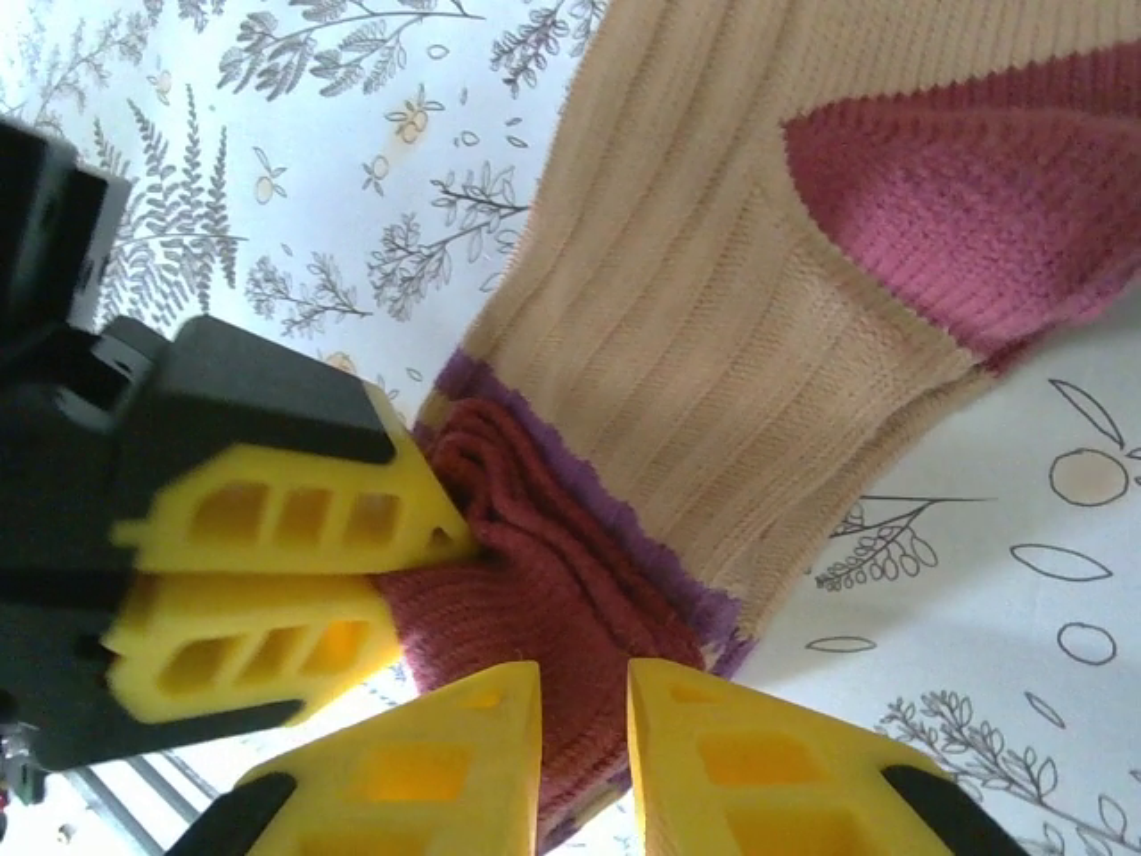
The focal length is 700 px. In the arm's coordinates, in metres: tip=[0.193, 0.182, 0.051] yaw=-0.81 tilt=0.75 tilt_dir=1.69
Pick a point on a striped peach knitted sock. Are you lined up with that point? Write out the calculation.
Striped peach knitted sock: pixel (813, 213)
Spot straight below the gripper: (664, 647)
Error right in the image ≈ 0.023 m
Error up in the image ≈ 0.065 m
Image right, in the arm's axes = (cos(yaw), sin(yaw)) = (cos(-0.81), sin(-0.81)) = (0.689, -0.724)
Image up, in the arm's axes = (-sin(yaw), cos(yaw)) = (0.724, 0.689)
Move = error right * image right + error up * image up = 0.023 * (0.689, -0.724) + 0.065 * (0.724, 0.689) = (0.063, 0.028) m
Target = tip + move = (0.193, 0.182) + (0.063, 0.028) = (0.256, 0.210) m
Length of the move = sqrt(0.063^2 + 0.028^2) = 0.069 m
Lined up (within 0.02 m)? 0.069 >= 0.02, so no
